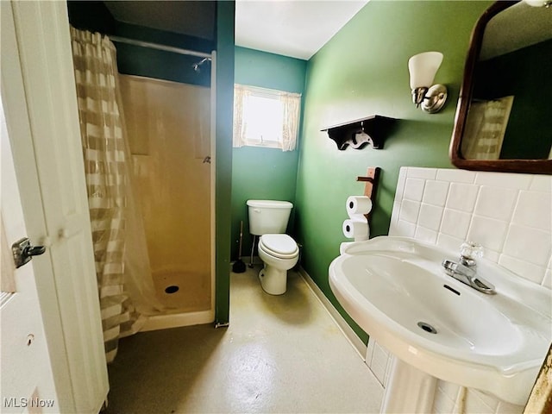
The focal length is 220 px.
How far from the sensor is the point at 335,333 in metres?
1.60

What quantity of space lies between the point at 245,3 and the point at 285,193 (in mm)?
1622

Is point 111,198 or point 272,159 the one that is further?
point 272,159

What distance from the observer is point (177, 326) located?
5.03ft

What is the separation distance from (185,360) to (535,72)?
2.03 meters

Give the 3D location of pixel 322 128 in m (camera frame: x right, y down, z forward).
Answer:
(0.42, -0.71, 1.95)

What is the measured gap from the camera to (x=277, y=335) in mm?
1534

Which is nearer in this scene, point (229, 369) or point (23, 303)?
point (23, 303)

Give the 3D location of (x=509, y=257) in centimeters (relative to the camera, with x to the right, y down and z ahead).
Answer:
(80, 17, 74)

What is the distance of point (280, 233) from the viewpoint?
2.35 m

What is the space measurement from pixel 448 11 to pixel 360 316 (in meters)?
1.32

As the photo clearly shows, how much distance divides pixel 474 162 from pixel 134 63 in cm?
231

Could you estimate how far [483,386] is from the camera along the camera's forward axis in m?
0.44

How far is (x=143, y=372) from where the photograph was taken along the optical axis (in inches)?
47.4

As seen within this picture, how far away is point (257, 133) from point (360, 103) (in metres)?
1.09

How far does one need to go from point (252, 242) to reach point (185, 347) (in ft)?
4.06

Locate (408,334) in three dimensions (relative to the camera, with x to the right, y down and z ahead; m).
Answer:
(0.31, 0.30, 0.51)

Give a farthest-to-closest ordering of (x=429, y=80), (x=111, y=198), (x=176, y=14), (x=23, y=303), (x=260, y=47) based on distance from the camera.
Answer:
1. (x=260, y=47)
2. (x=176, y=14)
3. (x=111, y=198)
4. (x=429, y=80)
5. (x=23, y=303)

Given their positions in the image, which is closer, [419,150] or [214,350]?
[419,150]

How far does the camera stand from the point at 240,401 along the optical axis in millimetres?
1093

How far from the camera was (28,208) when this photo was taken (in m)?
0.57

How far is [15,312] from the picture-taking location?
439 millimetres

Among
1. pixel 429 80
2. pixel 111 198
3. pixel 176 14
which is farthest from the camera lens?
pixel 176 14
